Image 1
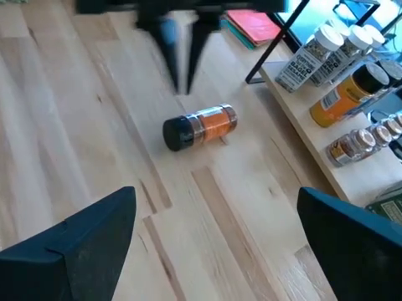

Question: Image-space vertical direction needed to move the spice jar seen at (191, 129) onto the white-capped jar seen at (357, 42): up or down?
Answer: Up

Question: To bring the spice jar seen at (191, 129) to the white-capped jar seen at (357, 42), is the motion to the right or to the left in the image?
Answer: Right

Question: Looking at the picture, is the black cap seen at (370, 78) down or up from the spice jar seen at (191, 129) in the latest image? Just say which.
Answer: Up

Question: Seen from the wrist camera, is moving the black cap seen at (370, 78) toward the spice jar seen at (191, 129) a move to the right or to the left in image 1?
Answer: Left

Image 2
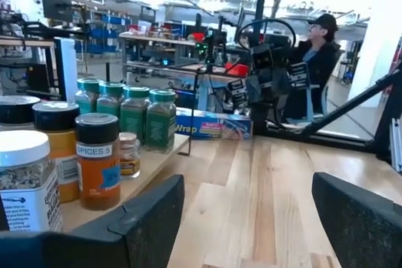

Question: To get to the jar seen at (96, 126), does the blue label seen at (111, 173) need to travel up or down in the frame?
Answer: Up

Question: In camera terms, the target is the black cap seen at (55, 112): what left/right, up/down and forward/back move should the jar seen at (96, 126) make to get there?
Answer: Left: 4.5cm, up: 1.4cm and forward: 0.1cm

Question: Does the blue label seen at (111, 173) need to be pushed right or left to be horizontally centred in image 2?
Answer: Right

